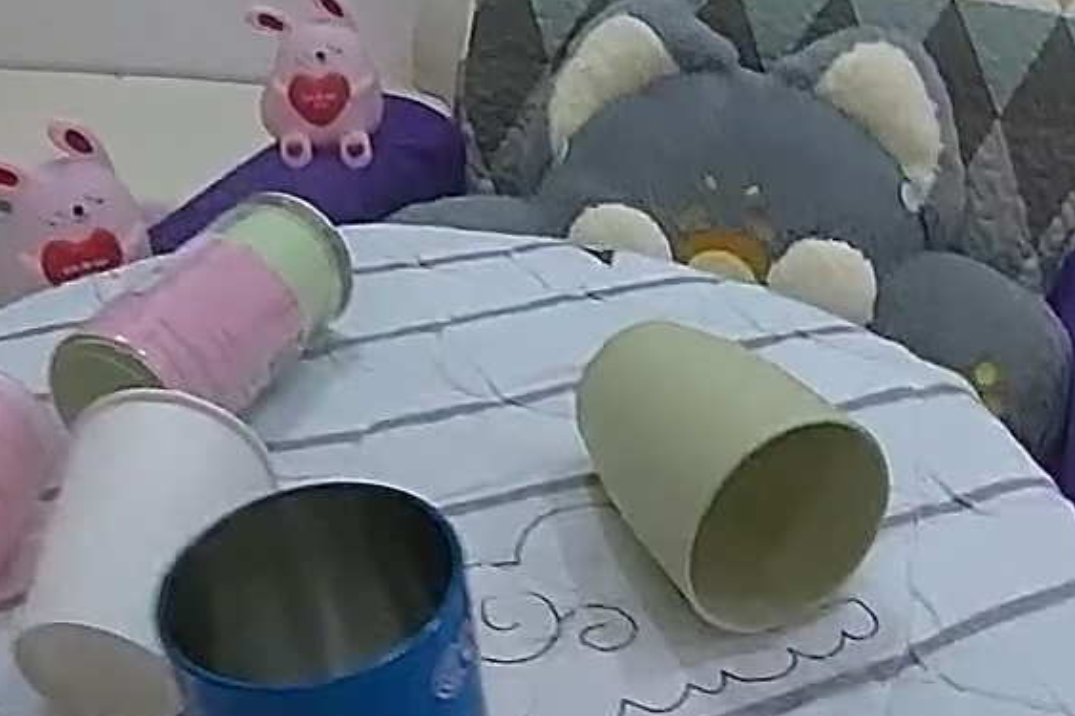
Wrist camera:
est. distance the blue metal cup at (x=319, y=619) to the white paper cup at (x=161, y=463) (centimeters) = 10.4
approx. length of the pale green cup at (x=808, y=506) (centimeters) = 11.8
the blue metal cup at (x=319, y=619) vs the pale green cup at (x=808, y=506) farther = pale green cup
